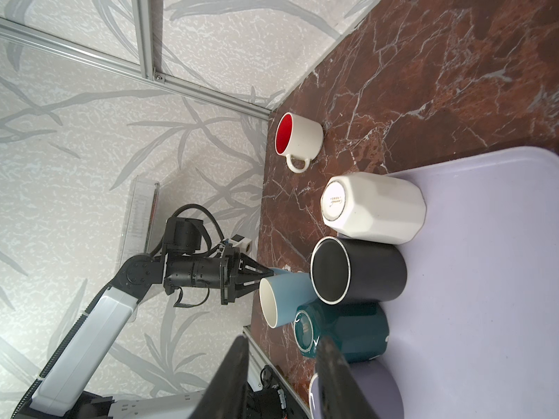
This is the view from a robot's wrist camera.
If the camera moved only as far as the black mug near (356, 269) is away, would it still fall short of the white cup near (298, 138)?
=> Yes
A helper must lay a rope straight from the camera to one object. Which requires the longest rope, the white cup or the black mug near (356, 269)?
=> The white cup
